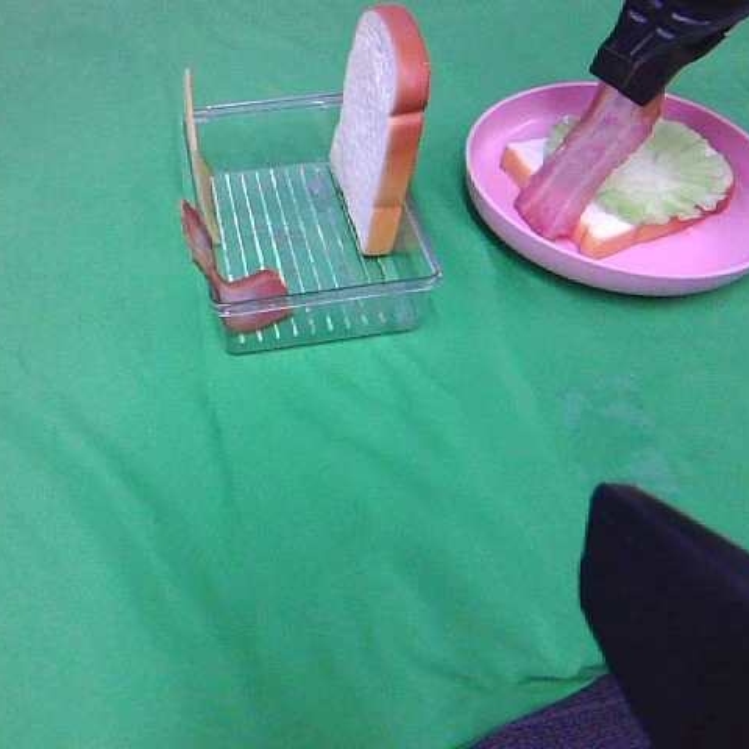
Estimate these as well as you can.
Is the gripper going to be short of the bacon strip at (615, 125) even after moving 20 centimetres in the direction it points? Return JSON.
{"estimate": true}
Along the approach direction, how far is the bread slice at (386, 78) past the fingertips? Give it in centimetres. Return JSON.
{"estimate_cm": 36.5}
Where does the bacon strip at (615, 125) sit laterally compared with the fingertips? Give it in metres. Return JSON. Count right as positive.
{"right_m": 0.210}
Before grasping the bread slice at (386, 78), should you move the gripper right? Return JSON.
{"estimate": true}
